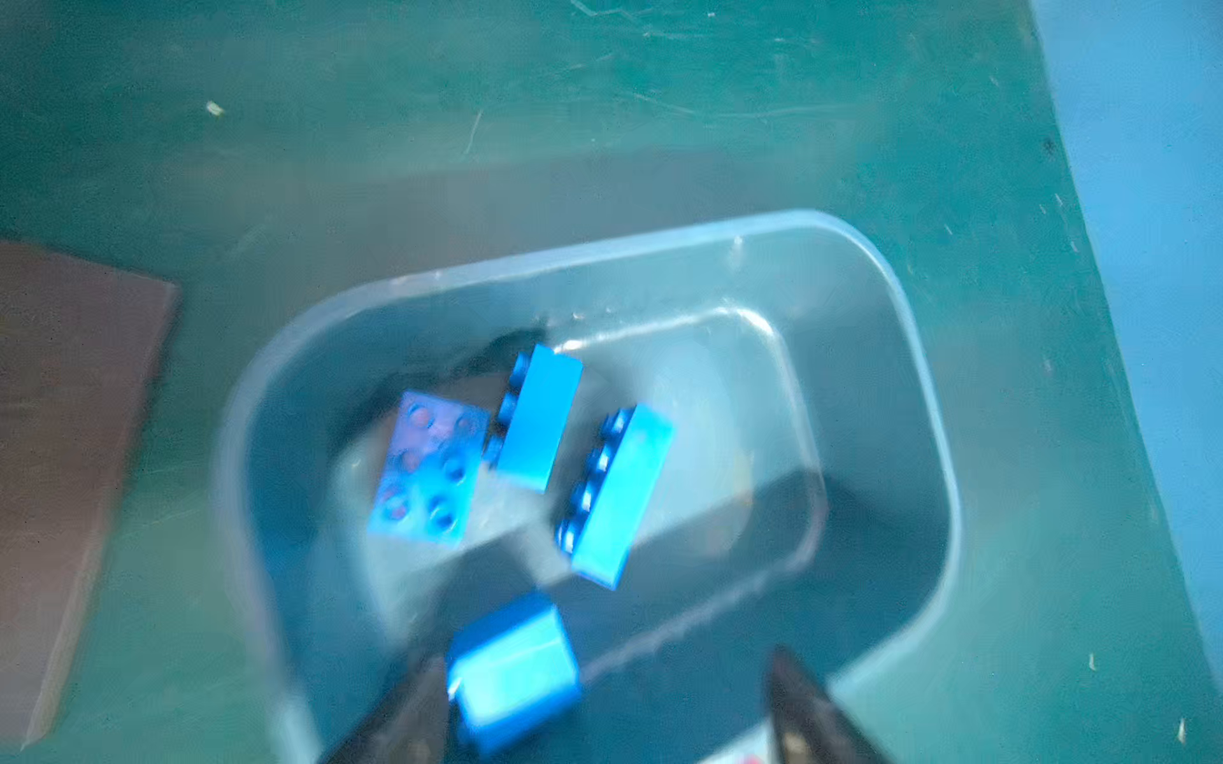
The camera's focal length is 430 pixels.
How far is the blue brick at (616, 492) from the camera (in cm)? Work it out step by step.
Real span ≈ 2.7 cm
Edges: (583, 480), (646, 504)
Span in pixels = √((646 − 583)² + (504 − 480)²) = 67 px
Depth = focal length × real span / span in pixels = 430 × 2.7 / 67 = 17.3 cm
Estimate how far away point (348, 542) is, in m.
0.160
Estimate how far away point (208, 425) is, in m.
0.153
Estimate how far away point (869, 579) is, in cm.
19.6
